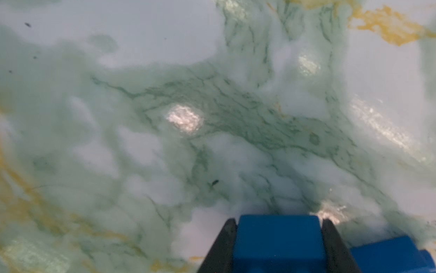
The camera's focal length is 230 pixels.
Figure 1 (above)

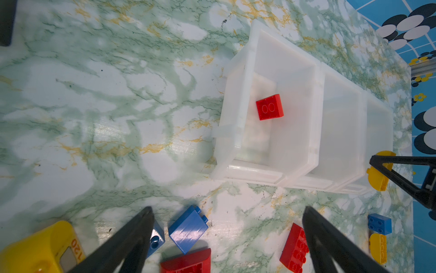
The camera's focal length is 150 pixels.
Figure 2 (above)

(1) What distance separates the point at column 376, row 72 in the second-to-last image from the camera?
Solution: Around 77 millimetres
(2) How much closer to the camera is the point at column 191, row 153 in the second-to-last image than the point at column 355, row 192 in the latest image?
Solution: 206 millimetres
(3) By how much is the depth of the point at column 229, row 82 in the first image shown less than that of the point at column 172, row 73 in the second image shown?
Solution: 116 millimetres
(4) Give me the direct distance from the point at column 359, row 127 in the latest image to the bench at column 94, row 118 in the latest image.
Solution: Around 380 millimetres
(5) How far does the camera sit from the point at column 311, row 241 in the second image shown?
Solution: Around 86 millimetres
